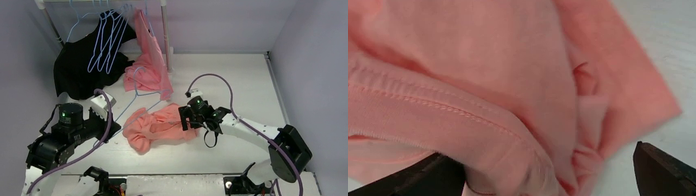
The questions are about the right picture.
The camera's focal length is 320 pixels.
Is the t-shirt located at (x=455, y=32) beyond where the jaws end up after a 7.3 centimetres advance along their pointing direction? No
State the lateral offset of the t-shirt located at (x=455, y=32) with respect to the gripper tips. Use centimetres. Left: 4.1 centimetres
